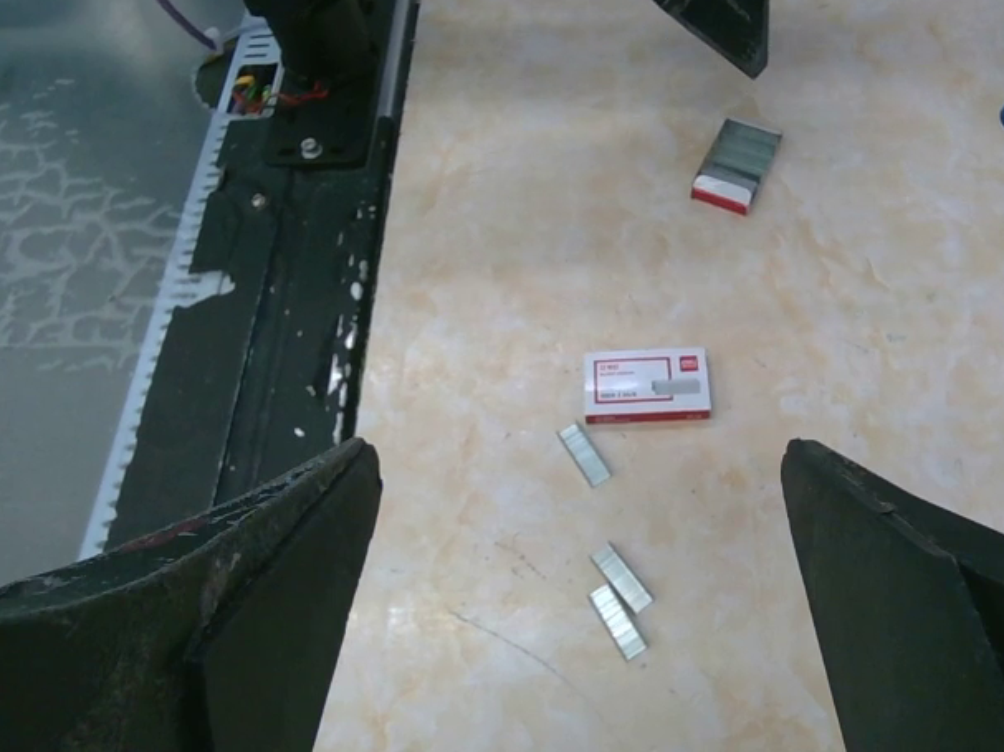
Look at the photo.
[INFO] camera-to-small box near x=647, y=384 distance (millimetres): 394
[INFO] the small box near x=647, y=384 size along longest axis (millimetres): 67
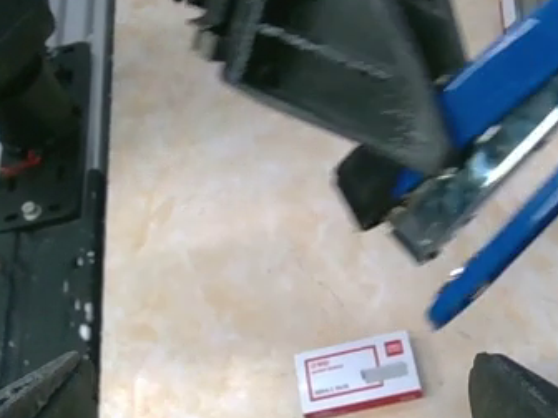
[INFO] camera-to-small box near x=359, y=375 distance (millimetres): 413
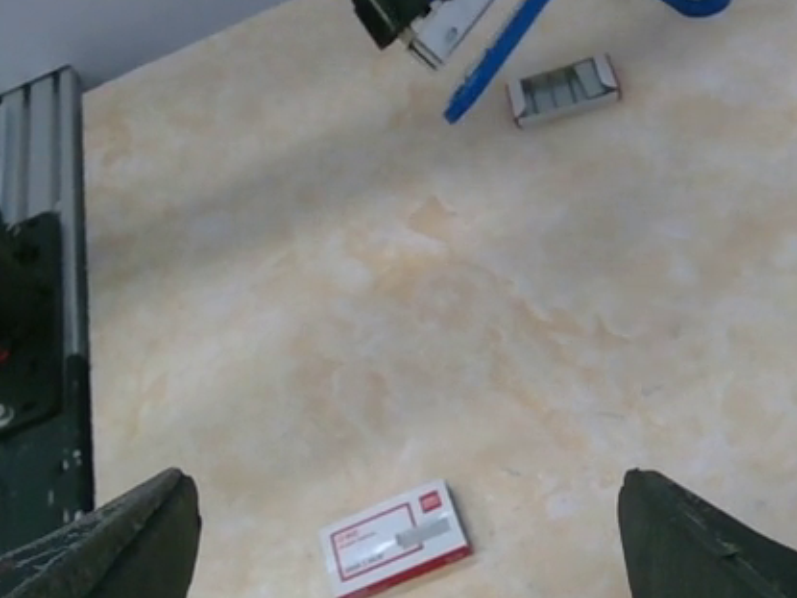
[INFO] camera-to-small box near x=402, y=539 distance (millimetres): 399
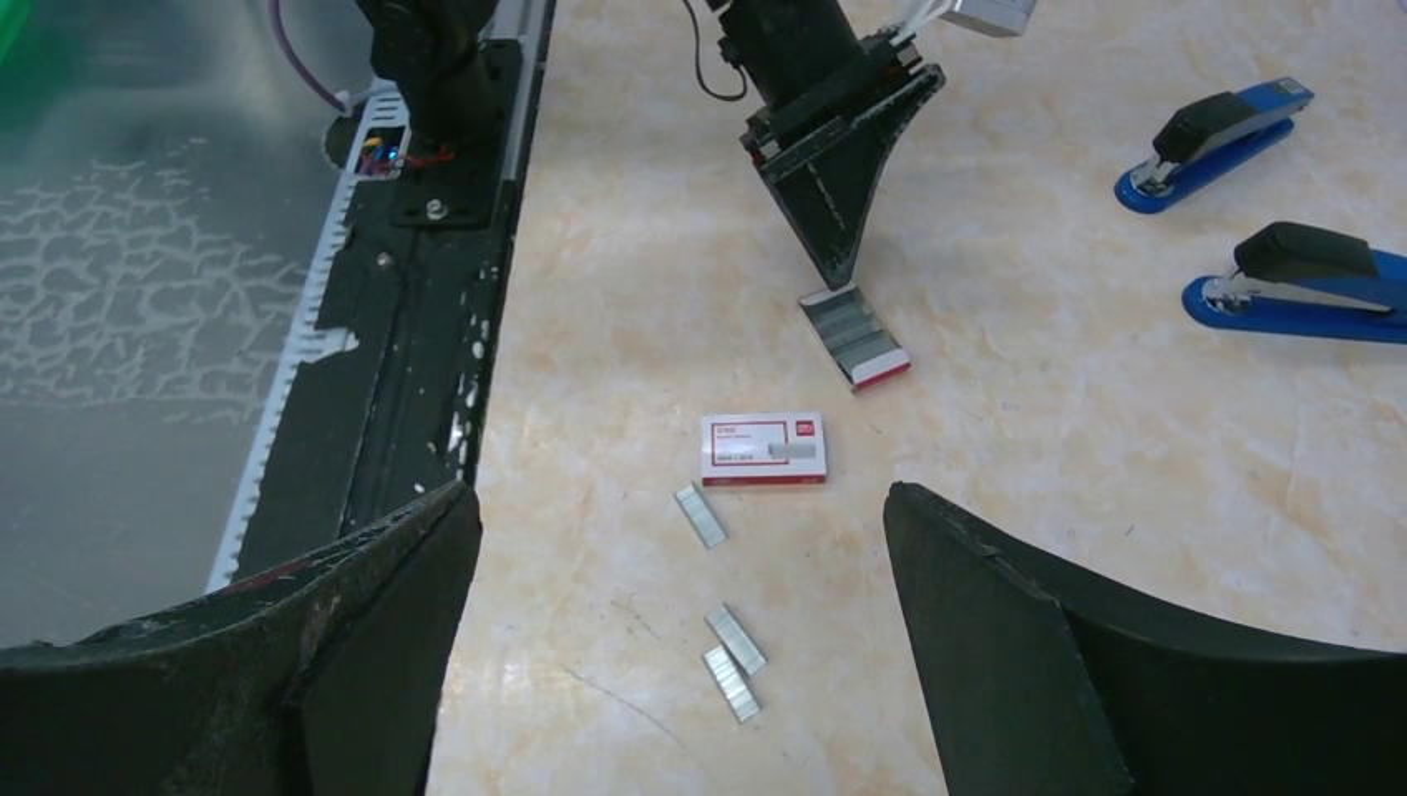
[INFO] camera-to-small box near x=764, y=448 distance (millimetres): 401
